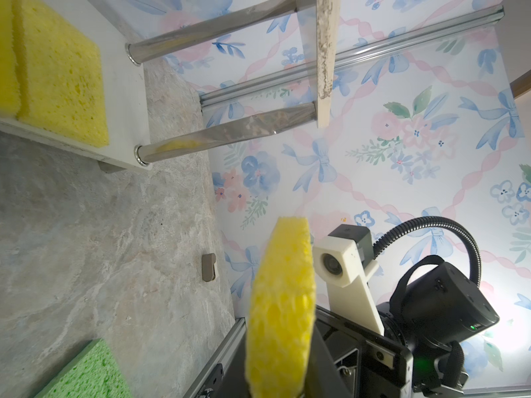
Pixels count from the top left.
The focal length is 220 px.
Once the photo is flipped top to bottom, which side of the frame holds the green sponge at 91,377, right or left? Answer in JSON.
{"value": "left"}
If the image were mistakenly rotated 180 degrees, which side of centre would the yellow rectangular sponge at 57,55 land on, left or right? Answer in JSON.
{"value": "right"}
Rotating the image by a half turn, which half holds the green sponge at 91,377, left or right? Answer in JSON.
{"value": "right"}
